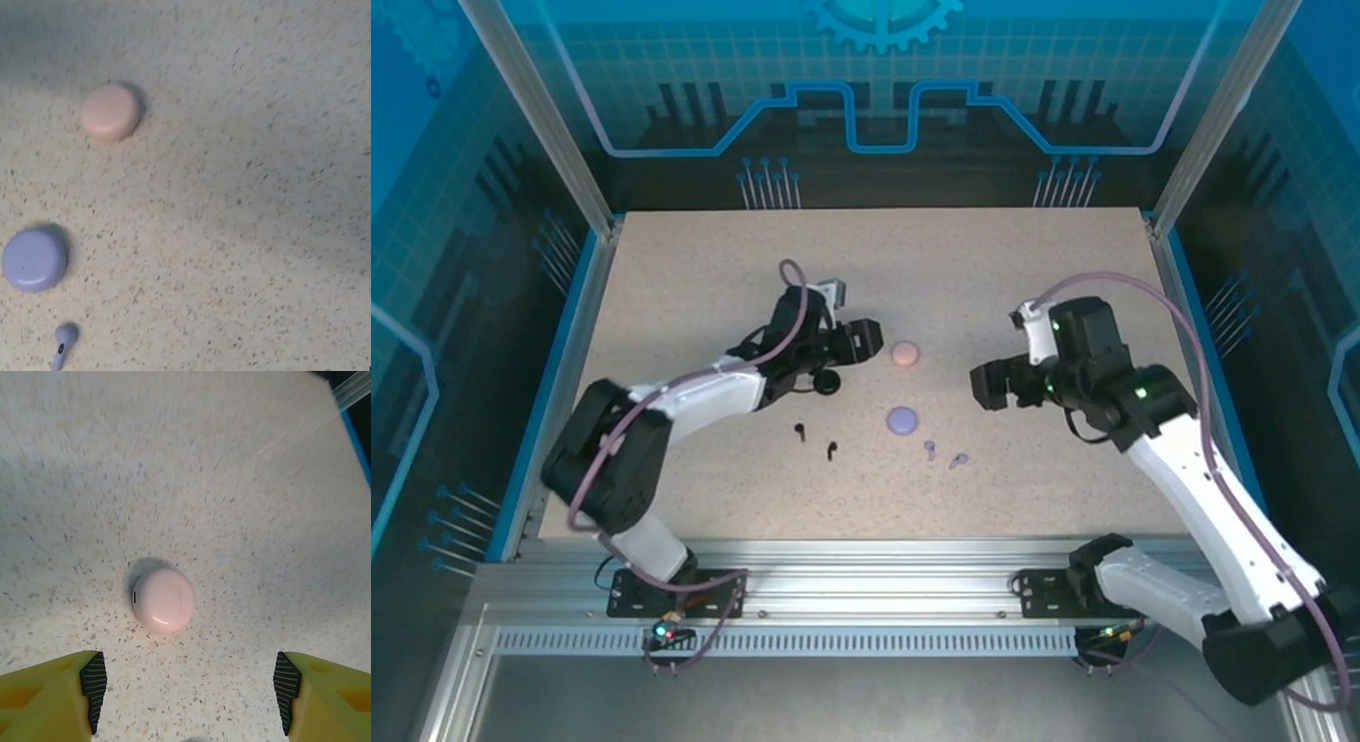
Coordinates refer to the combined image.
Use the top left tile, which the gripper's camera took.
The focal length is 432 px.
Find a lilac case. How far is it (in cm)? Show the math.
Pixel: (35, 259)
Opposite edges: (2, 267), (68, 252)
Apparent size = sqrt((68 - 2)^2 + (267 - 252)^2) = 68 px
Real size ≈ 5.0 cm
Depth = focal length * real size / apparent size = 432 * 5.0 / 68 = 31.8 cm
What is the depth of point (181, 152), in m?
0.345
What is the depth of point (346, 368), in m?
0.285
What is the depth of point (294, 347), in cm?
29.3
